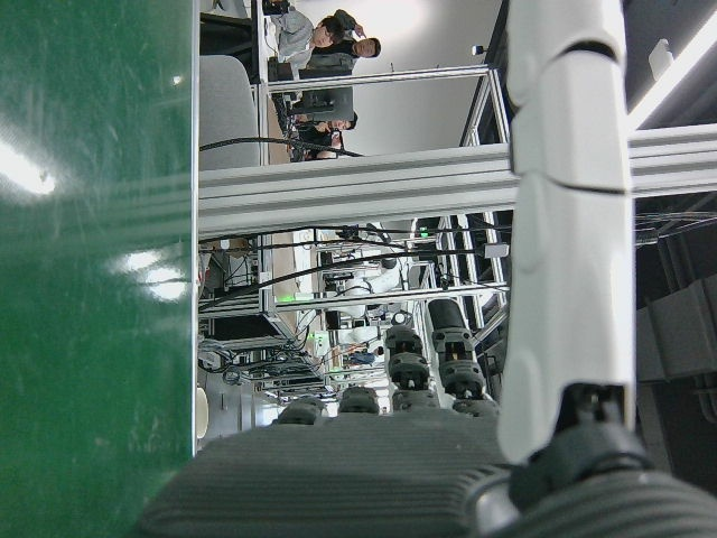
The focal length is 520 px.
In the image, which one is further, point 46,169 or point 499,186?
point 499,186

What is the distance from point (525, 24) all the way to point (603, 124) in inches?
0.91

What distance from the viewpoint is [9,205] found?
0.502 feet

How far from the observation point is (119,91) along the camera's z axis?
0.798 feet

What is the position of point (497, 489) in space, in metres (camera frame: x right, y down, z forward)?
(0.020, 0.032, 0.077)

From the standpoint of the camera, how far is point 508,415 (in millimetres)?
78

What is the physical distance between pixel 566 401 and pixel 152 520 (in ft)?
0.214

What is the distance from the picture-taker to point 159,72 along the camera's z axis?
1.018ft

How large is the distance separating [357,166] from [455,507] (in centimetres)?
44.1

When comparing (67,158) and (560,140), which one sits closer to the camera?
(560,140)

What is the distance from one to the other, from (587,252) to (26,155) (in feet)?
0.554

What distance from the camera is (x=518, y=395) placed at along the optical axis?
75 mm

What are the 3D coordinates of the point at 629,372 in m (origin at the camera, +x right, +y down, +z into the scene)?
(0.035, 0.013, 0.068)

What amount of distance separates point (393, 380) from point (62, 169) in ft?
0.506

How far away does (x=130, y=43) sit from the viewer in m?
0.263

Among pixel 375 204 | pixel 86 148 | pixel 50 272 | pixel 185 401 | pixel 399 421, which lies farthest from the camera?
pixel 375 204

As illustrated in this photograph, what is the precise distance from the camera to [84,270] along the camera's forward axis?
0.655 feet

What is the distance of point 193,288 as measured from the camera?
35.4 centimetres

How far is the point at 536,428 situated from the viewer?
0.071 metres

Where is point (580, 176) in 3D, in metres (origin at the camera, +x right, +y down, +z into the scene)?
(0.031, -0.013, 0.072)

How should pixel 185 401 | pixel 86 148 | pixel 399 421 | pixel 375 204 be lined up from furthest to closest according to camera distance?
pixel 375 204
pixel 185 401
pixel 86 148
pixel 399 421

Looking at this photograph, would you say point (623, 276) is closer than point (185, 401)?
Yes

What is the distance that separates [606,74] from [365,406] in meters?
0.145
